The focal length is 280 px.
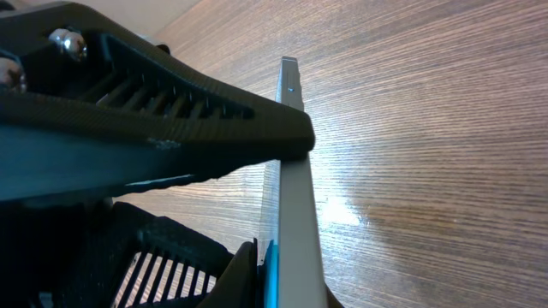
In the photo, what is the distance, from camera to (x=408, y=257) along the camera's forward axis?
0.569 feet

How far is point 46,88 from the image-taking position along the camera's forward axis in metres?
0.060

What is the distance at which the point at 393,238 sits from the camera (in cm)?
18.3

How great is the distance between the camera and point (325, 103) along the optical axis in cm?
25.6

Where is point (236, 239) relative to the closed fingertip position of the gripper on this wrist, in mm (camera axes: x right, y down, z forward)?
(-34, 52, 184)

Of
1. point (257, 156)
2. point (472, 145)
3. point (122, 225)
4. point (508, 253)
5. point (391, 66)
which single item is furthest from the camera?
point (391, 66)

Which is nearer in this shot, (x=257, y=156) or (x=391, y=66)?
(x=257, y=156)

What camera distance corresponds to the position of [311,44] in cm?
29.4

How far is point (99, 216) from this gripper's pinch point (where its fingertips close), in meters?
0.079

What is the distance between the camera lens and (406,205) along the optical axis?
0.183 m

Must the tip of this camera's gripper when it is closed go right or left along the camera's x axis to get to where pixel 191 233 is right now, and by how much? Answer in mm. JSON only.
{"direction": "left", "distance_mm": 35}

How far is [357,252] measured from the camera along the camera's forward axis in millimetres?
195

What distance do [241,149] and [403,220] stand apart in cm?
16.1

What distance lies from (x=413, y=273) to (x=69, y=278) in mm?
177

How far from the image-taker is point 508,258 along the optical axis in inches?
5.63

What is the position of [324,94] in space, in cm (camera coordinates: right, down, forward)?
(5.0, -5.5, 26.0)

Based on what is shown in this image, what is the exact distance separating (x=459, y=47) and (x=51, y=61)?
228 millimetres

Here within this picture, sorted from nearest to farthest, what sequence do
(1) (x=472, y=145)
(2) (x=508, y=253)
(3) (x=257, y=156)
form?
1. (3) (x=257, y=156)
2. (2) (x=508, y=253)
3. (1) (x=472, y=145)

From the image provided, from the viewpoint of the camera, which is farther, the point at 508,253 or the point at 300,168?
the point at 508,253

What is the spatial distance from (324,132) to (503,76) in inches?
5.00

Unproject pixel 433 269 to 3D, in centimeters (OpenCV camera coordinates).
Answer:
(9.6, 6.8, 16.2)

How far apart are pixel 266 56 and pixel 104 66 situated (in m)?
0.285

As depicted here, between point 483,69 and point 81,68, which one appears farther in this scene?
point 483,69

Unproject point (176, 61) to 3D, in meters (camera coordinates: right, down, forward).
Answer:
(-0.025, -0.025, 0.074)

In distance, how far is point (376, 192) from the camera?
19.9 cm

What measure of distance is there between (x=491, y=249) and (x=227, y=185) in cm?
23.9

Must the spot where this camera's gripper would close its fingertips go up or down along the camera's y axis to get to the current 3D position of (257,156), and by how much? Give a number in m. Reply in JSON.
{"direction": "up", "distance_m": 0.034}
